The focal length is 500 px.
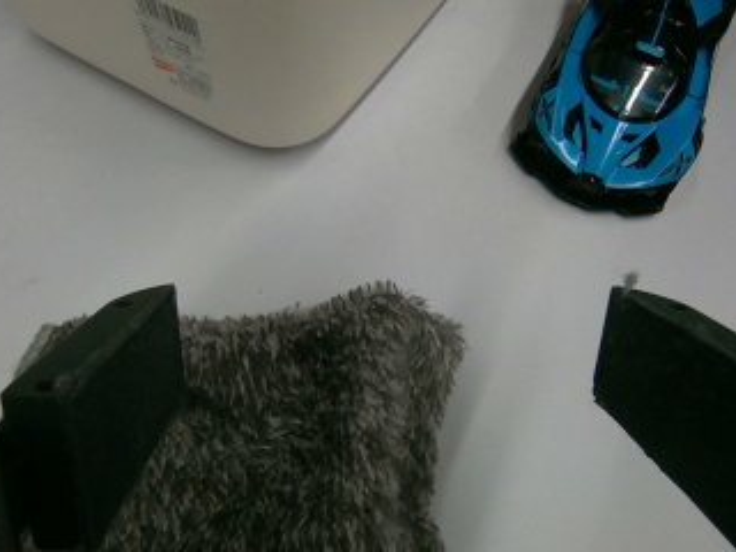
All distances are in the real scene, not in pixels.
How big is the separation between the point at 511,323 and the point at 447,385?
0.165 feet

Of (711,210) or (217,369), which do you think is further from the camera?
(711,210)

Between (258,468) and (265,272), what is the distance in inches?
3.19

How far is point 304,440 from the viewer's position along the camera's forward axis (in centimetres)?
12.4

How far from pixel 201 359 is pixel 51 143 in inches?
5.51

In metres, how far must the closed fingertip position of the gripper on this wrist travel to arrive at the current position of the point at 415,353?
0.026

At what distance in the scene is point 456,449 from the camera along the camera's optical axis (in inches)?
6.39

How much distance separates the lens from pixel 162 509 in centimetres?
11.3

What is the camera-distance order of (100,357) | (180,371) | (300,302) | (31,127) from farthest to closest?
1. (31,127)
2. (300,302)
3. (180,371)
4. (100,357)

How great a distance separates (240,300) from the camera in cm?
17.9

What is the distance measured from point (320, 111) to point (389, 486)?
0.138 metres

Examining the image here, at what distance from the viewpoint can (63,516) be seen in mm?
59

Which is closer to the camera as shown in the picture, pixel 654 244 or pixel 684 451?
pixel 684 451

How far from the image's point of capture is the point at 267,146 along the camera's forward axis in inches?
7.75

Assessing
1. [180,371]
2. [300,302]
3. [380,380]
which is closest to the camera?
[180,371]

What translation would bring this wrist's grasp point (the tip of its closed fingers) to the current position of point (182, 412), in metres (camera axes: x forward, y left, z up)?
(0.012, 0.052, -0.028)

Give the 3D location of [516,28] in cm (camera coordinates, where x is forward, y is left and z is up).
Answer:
(26.5, -7.8, 13.0)

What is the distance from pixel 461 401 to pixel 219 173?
0.130m

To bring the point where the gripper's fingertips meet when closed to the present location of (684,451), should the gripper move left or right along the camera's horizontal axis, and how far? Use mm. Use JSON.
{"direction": "right", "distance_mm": 46}

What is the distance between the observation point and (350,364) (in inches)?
4.74

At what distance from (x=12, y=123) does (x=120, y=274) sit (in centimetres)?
9.4

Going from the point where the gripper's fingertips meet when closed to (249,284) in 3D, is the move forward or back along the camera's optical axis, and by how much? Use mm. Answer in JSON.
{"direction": "forward", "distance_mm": 68}

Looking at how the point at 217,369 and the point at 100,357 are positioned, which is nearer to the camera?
the point at 100,357

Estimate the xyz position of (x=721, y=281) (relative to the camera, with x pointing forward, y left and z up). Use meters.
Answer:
(0.204, -0.140, -0.002)

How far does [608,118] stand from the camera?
0.207 m

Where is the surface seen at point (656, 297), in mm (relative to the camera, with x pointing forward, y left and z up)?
(91, -51, -4)

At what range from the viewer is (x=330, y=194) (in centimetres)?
20.4
